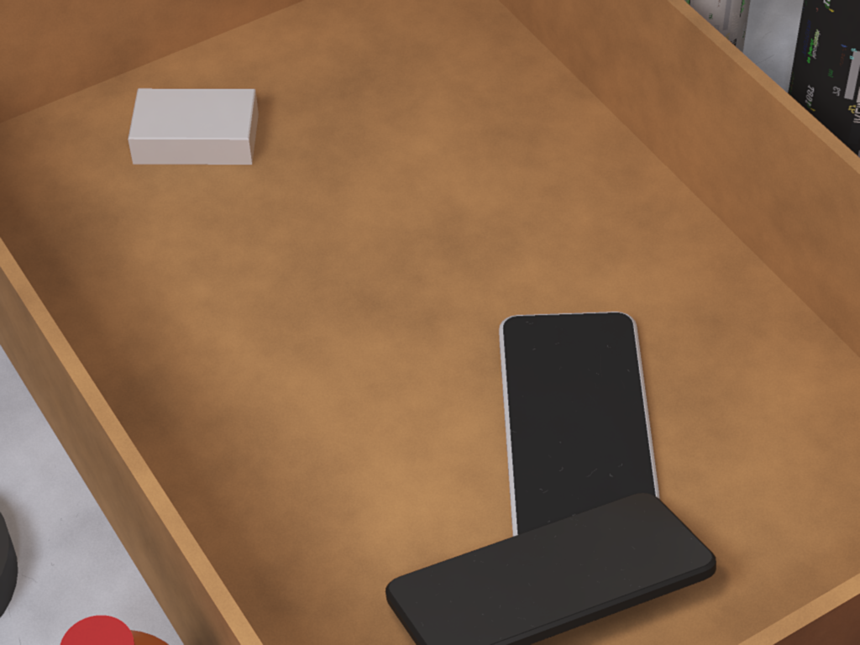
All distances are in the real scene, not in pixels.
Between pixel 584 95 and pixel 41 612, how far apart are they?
46.7cm

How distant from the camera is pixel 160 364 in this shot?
1.015m

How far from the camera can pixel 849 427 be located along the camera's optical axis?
0.977m

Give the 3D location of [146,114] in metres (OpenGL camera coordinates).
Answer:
(-0.170, 0.125, -1.113)

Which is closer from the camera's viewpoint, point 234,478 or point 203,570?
point 203,570

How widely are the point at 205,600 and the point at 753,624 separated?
27.7 cm

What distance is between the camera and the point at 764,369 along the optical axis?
1004mm

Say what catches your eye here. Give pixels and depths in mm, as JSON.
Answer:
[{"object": "phone", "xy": [553, 577], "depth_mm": 882}]

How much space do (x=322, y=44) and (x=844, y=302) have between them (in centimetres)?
38.5

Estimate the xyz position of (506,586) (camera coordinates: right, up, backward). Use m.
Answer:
(0.036, -0.125, -0.879)

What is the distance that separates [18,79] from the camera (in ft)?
3.702

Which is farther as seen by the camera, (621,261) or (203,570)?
(621,261)

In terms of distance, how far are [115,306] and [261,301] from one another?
3.24 inches

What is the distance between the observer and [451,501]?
95.1 centimetres

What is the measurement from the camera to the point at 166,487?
37.83 inches

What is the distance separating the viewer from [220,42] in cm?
118.9

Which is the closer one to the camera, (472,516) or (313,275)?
(472,516)

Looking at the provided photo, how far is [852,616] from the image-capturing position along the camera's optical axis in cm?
78.7
